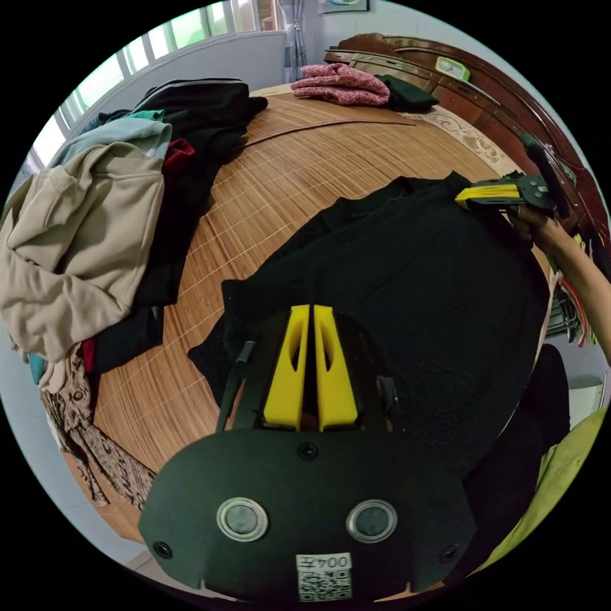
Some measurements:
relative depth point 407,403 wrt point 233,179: -13 cm
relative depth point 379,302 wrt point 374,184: -8 cm
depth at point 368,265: 20 cm
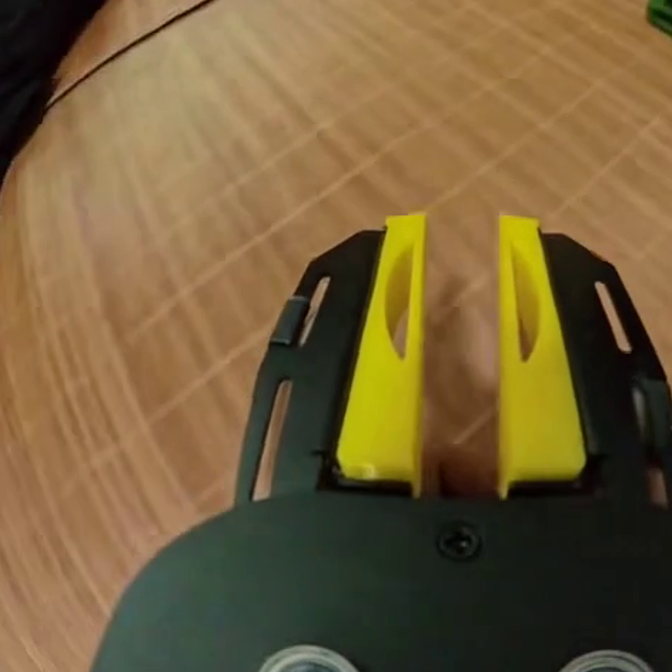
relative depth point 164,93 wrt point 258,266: 9 cm
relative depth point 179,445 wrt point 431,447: 5 cm
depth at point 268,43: 39 cm
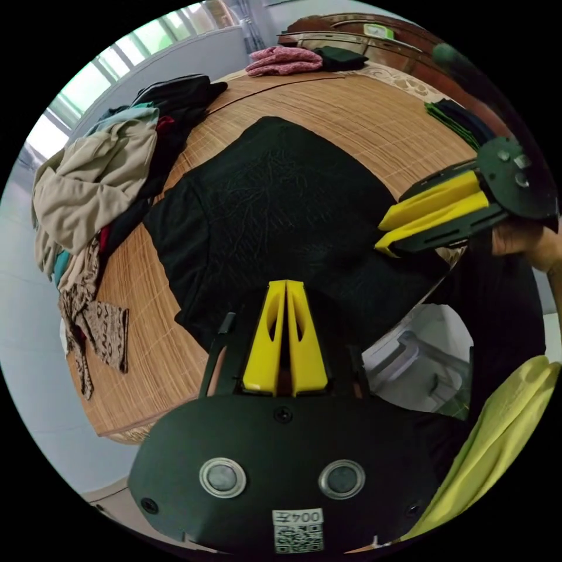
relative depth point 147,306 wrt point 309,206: 6 cm
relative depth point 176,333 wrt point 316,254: 4 cm
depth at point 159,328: 23 cm
